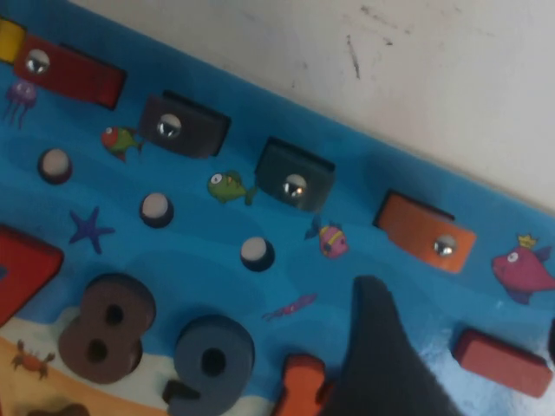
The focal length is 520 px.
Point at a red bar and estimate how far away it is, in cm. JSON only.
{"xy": [499, 365], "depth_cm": 19.1}
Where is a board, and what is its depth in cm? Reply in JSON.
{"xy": [200, 251], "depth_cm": 19.3}
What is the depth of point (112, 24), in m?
0.182
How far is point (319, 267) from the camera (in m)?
0.193
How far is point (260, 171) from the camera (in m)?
0.163
